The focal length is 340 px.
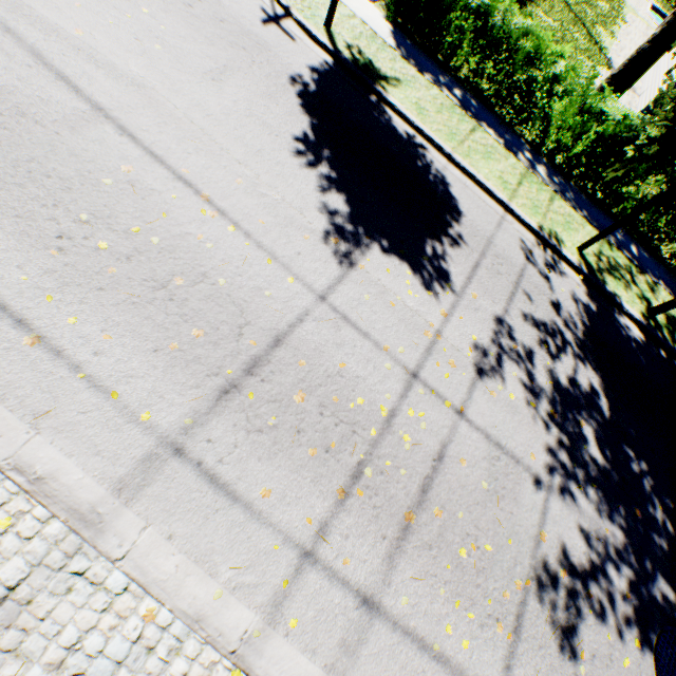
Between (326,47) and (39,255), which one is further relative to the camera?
(326,47)

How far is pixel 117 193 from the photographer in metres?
4.42

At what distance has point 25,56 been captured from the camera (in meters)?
4.73

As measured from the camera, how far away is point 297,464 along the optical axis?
12.8 ft

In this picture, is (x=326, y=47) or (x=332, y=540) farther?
(x=326, y=47)

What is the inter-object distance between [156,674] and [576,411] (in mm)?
6801

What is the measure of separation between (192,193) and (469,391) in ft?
16.7

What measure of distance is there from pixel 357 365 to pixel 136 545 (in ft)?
10.1

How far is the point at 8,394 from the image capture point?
320cm

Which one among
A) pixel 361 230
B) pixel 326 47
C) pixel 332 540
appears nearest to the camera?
pixel 332 540

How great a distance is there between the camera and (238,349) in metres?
4.20

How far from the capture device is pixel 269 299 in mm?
4641

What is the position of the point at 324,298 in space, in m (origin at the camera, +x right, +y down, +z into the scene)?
(-0.19, -0.58, 4.99)

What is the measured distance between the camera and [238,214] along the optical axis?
500 centimetres

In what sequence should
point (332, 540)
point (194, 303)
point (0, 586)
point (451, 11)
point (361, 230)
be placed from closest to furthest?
point (0, 586)
point (332, 540)
point (194, 303)
point (361, 230)
point (451, 11)

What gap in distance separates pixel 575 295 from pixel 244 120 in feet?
25.2

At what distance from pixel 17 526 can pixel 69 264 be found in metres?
2.65

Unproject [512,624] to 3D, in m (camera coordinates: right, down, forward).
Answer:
(2.13, 3.49, 4.12)

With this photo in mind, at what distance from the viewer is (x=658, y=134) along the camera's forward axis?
6414 mm

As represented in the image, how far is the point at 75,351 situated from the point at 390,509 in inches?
155

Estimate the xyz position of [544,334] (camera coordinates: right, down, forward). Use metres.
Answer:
(4.04, -0.07, 6.61)

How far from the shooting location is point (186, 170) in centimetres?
496

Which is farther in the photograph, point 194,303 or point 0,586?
point 194,303
